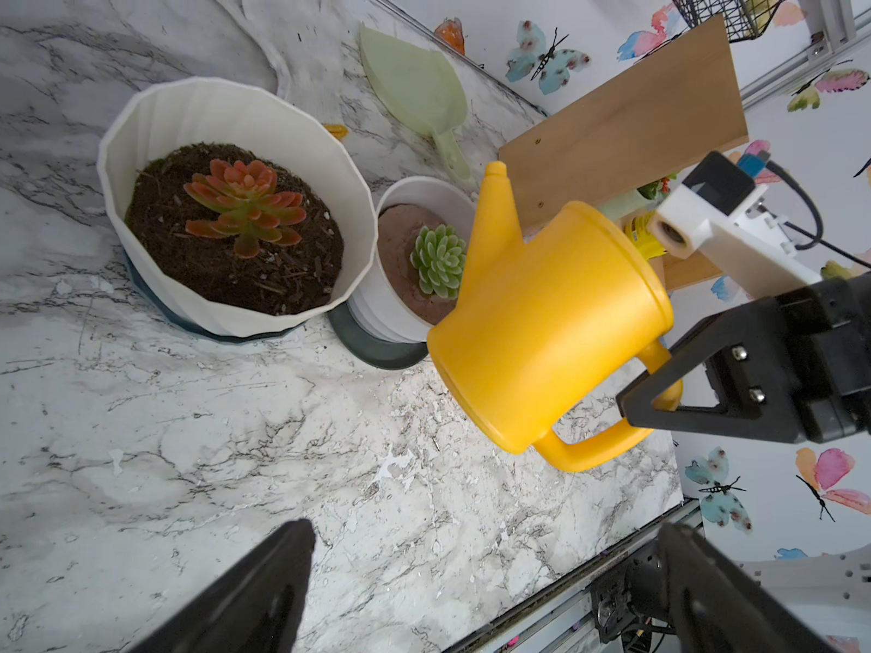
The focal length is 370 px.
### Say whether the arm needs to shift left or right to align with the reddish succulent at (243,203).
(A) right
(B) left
(B) left

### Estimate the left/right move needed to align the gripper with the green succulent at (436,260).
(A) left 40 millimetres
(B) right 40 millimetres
(A) left 40 millimetres

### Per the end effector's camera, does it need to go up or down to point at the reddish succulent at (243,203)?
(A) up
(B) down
(A) up

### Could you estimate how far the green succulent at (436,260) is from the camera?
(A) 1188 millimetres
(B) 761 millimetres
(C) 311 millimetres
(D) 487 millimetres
(C) 311 millimetres

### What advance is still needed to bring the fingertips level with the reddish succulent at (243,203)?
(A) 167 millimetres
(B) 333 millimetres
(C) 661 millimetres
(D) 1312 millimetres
(A) 167 millimetres

